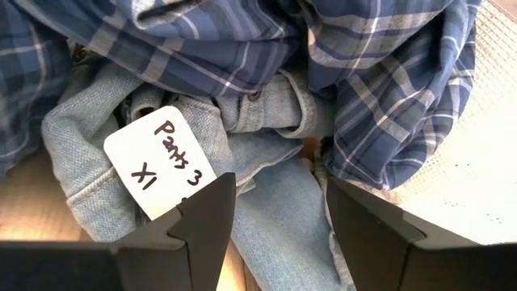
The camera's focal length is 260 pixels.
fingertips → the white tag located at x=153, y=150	2 in.
